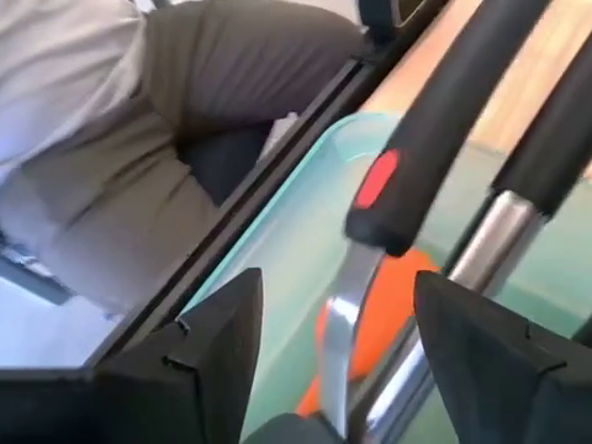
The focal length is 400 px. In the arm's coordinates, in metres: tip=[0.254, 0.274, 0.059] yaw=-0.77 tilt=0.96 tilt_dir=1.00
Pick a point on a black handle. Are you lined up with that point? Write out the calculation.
Black handle: pixel (396, 195)
Where the gripper would land if lowered straight down: (343, 288)
Gap right in the image ≈ 0.018 m
Gap up in the image ≈ 0.017 m
Image right, in the arm's axes = (cos(yaw), sin(yaw)) = (cos(-0.77), sin(-0.77)) = (0.718, -0.696)
Image up, in the arm's axes = (-sin(yaw), cos(yaw)) = (0.696, 0.718)
Move = gap right · image right + gap up · image up = 0.018 · (0.718, -0.696) + 0.017 · (0.696, 0.718) = (0.025, 0.000) m
Goal = tip + move = (0.254, 0.274) + (0.025, 0.000) = (0.279, 0.274) m
Distance to move = √(0.025² + 0.000²) = 0.025 m
Lined up (within 0.02 m)? 0.025 ≥ 0.02, so no
